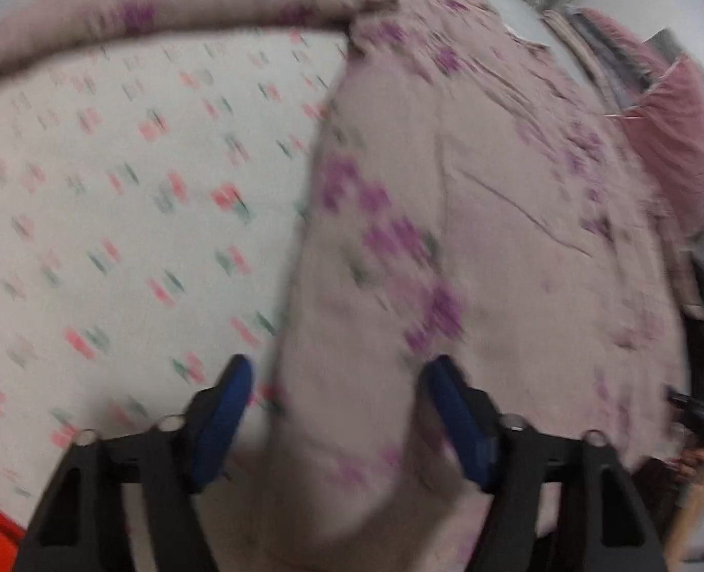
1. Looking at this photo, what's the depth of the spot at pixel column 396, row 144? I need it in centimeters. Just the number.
13.3
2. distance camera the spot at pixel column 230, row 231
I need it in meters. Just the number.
0.129
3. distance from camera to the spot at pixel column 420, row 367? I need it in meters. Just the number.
0.111
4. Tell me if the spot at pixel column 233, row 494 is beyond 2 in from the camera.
yes
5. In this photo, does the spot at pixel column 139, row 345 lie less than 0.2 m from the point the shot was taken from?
yes
